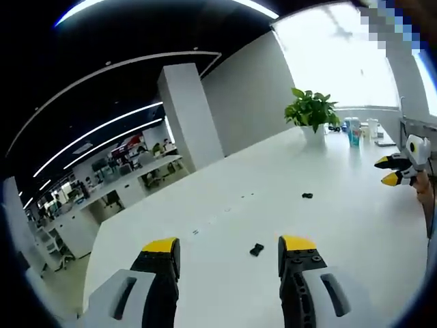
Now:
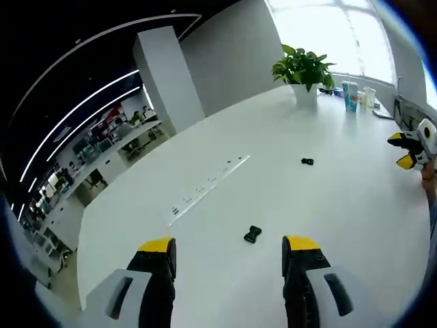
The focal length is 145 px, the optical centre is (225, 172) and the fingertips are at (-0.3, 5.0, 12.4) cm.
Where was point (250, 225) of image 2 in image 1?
[255, 243]
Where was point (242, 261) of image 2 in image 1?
[245, 270]
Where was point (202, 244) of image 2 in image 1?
[212, 258]
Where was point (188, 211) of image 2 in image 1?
[202, 233]
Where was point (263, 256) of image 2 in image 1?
[264, 266]
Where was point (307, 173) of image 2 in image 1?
[308, 205]
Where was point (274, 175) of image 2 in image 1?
[279, 207]
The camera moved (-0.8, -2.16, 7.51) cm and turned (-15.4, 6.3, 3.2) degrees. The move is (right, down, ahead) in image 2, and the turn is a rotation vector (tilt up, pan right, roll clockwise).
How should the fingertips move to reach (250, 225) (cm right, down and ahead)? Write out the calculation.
Same point in image 1: (255, 243)
Lens distortion: too large to triangulate
Depth by eye ≈ 24.4 cm
Right of the camera ≈ 4.4 cm
Down from the camera ≈ 9.5 cm
Offset = (right, down, depth) − fingertips = (4.4, 9.5, 24.4) − (-0.3, 5.0, 12.4) = (4.7, 4.5, 12.0) cm
If I closed now, would that point be between the fingertips? no
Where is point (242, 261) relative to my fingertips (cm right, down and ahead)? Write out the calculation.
Same point in image 1: (245, 270)
Lens distortion: too large to triangulate
Depth by eye ≈ 19.5 cm
Right of the camera ≈ 2.5 cm
Down from the camera ≈ 13.9 cm
Offset = (right, down, depth) − fingertips = (2.5, 13.9, 19.5) − (-0.3, 5.0, 12.4) = (2.8, 8.9, 7.1) cm
If I closed now, would that point be between the fingertips? no
